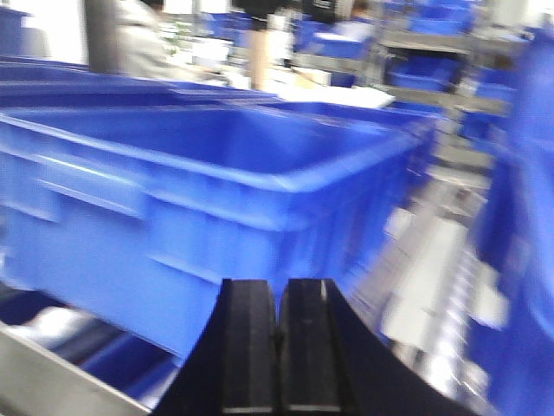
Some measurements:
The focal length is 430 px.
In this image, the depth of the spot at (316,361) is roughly 9 centimeters.
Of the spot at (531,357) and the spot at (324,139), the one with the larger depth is the spot at (324,139).
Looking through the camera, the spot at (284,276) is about 29 centimeters away.
